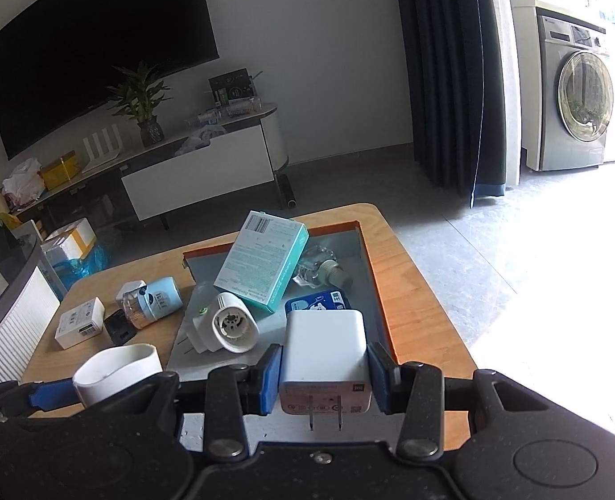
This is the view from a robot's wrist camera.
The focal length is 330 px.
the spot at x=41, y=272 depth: 70.5 cm
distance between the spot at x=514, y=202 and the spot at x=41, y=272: 161.3 cm
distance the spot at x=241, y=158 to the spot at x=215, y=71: 54.4 cm
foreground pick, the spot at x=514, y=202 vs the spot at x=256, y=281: The spot at x=256, y=281
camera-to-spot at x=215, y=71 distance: 132.0 cm
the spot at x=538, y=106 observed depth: 109.7 cm
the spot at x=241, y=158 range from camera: 115.4 cm
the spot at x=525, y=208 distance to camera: 106.3 cm
